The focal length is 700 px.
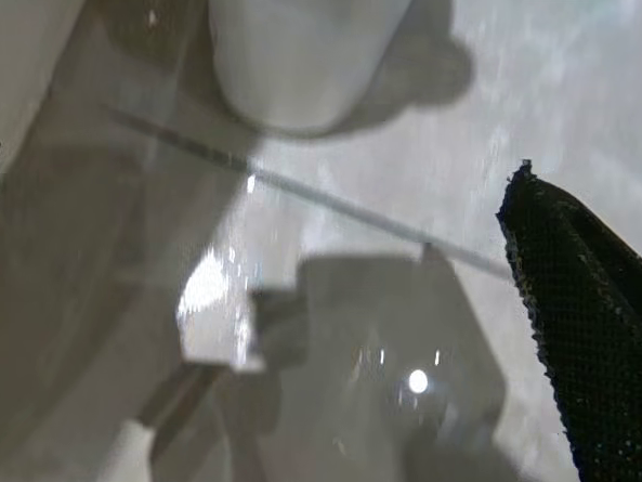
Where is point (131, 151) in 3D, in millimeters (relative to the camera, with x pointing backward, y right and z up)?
(-267, -75, 36)

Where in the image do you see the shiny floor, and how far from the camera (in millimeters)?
(621, 44), 293 millimeters

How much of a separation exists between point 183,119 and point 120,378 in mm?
105

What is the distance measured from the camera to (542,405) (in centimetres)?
27.9

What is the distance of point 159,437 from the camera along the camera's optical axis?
0.261 m

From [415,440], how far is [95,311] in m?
0.130

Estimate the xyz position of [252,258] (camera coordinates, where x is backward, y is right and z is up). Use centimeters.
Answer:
(-27.0, -2.7, -0.6)

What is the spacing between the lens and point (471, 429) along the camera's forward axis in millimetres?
275

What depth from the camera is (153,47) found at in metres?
0.271

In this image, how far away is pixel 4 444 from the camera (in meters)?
0.253

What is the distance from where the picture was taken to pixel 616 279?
4.01 inches

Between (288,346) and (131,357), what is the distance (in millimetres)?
61

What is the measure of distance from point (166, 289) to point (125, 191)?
0.042 metres

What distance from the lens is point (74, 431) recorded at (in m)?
0.257

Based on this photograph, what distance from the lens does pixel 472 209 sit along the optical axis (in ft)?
0.925
